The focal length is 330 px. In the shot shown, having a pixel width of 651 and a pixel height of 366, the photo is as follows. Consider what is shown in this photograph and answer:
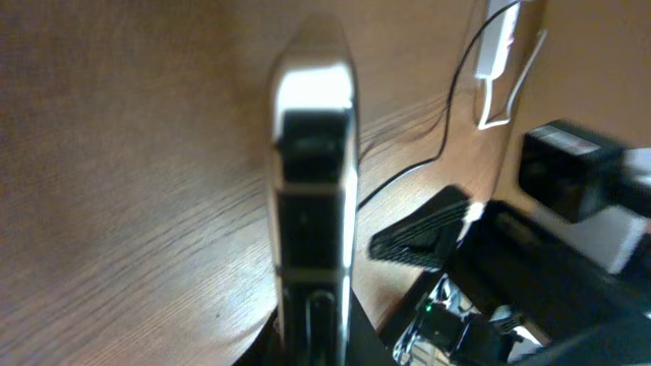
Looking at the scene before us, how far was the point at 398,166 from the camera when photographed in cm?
36.5

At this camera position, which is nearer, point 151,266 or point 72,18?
point 72,18

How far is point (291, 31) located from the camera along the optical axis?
193mm

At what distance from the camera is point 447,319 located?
512mm

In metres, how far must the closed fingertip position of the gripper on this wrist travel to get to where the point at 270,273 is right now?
0.160

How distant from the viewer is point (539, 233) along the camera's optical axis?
205 mm

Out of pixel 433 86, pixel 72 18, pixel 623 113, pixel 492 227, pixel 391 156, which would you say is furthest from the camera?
pixel 623 113

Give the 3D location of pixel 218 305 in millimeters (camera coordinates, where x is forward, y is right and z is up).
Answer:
(214, -70, -79)

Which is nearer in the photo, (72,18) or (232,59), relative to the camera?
(72,18)

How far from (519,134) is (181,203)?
90.0 centimetres

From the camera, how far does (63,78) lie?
119mm

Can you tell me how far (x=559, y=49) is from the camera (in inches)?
28.76

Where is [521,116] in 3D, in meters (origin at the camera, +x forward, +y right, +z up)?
(0.830, 0.495, 0.171)

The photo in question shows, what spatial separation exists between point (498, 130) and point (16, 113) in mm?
780

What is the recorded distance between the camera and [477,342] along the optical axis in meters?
0.453

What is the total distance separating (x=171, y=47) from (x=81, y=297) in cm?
11.9

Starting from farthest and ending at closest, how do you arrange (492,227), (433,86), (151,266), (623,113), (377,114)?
(623,113) > (433,86) > (377,114) > (492,227) > (151,266)

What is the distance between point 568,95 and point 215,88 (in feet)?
2.818

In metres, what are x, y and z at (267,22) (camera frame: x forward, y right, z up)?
(0.179, -0.032, 0.088)

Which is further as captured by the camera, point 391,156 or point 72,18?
point 391,156

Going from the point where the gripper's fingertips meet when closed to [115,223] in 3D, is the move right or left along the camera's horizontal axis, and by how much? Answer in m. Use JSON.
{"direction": "left", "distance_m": 0.094}

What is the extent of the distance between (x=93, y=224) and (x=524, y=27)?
750 millimetres

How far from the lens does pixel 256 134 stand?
0.197 meters

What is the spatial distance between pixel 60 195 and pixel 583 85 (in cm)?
92.9

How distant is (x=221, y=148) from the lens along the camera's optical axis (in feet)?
0.593

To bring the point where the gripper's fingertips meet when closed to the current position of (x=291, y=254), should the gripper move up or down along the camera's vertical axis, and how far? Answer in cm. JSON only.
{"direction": "up", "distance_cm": 2.3}

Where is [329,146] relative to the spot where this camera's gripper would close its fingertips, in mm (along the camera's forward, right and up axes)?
(-49, 1, 39)
